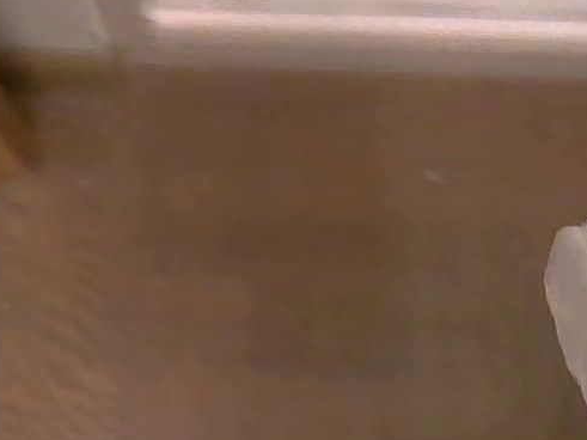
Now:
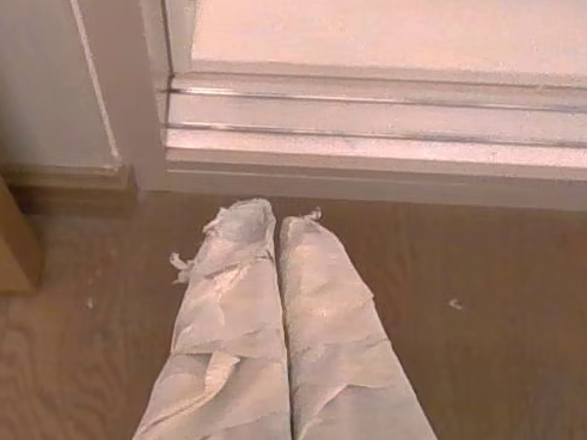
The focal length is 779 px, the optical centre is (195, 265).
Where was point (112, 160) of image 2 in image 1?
[97, 40]
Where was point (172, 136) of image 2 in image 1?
[158, 10]
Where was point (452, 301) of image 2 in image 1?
[429, 172]
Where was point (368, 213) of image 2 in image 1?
[352, 84]
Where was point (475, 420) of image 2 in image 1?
[444, 284]
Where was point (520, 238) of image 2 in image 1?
[498, 107]
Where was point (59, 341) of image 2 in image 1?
[55, 219]
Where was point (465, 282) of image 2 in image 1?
[443, 153]
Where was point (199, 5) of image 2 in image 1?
out of view
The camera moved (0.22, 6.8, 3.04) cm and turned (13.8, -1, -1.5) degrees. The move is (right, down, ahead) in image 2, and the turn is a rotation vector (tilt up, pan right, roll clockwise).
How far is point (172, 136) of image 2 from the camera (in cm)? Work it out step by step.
Same point in image 1: (158, 10)
Lens distortion: small
Without the rotation = (158, 10) rotated by (-13.8, 1, 1.5) degrees = (177, 206)
Parallax in y = 206 - 136 = 70 px
Pixels from centre = 206 - 265 = -59 px
Depth = (focal length * move down - pixels from centre * move ahead) / parallax = (779 * 6.8 - (-59) * 3.04) / 70 = (5297.2 - (-179.36)) / 70 = 5476.56 / 70 = 78.2 cm
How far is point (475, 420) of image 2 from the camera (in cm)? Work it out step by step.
Same point in image 1: (444, 284)
Lens distortion: small
Without the rotation = (444, 284) rotated by (-13.8, 1, 1.5) degrees = (466, 484)
Parallax in y = 484 - 420 = 64 px
Pixels from centre = 484 - 265 = 219 px
Depth = (focal length * move down - pixels from centre * move ahead) / parallax = (779 * 6.8 - 219 * 3.04) / 64 = (5297.2 - 665.76) / 64 = 4631.44 / 64 = 72.4 cm
